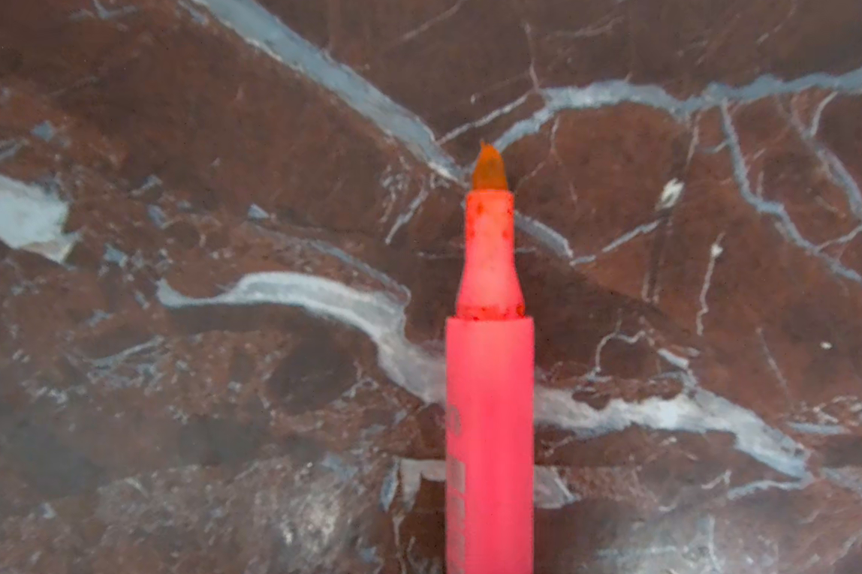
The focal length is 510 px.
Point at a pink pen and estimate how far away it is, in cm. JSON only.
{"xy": [490, 331], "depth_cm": 7.9}
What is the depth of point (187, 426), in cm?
9.7
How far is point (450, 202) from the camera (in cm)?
9.4
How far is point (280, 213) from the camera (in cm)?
9.4
